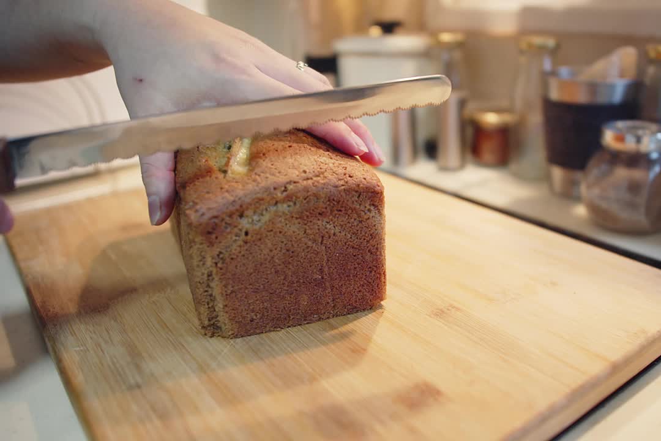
Measured in 3D, the distance from the metal canister at [452, 105] to pixel [8, 10] is 46.0 cm.
The straight-line distance between pixel [445, 331] and pixel [575, 262] is 14.1 cm.
In this image, the depth of pixel [214, 342] is roughly 48.8 cm.
The metal canister at [452, 105] is at a depth of 83.3 cm.
Pixel [575, 262] sits 56.7 cm from the camera.
The distance between the lens and pixel [8, 10] is 55.9 cm.
